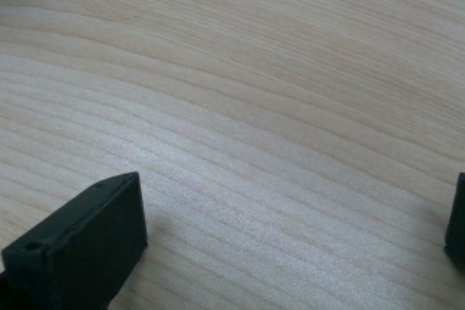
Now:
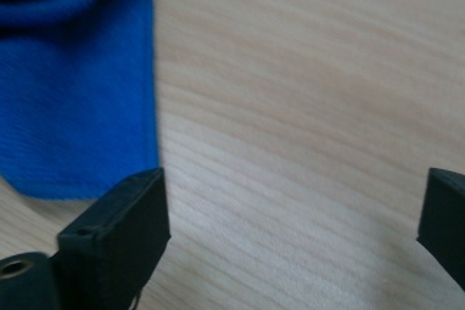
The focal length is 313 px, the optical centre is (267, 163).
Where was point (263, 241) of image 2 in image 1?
[228, 219]
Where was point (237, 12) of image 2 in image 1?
out of view
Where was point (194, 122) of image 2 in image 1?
[148, 89]
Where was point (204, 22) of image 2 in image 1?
out of view
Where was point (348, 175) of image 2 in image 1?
[323, 141]
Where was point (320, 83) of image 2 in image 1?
[292, 42]
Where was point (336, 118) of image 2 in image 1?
[310, 79]
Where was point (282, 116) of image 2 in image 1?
[248, 79]
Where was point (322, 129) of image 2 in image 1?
[294, 92]
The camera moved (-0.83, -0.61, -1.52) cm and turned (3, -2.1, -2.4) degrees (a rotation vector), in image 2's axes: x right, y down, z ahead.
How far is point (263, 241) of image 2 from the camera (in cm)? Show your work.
In image 1: (228, 219)
Lens distortion: small
With the camera's turn undone = (228, 219) rotated by (-3, 2.1, 2.4) degrees = (237, 234)
Shift in x = 237 - 263 = -26 px
Pixels from centre = 237 - 267 = -30 px
Depth = (focal length * move right - pixels from centre * move ahead) / shift = (313 * (-0.83) - (-30) * (-1.52)) / (-26) = (-259.79 - 45.6) / (-26) = -305.39 / (-26) = 11.7 cm
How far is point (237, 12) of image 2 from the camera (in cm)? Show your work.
In image 1: out of view, so can't triangulate
Depth ~ 18.1 cm
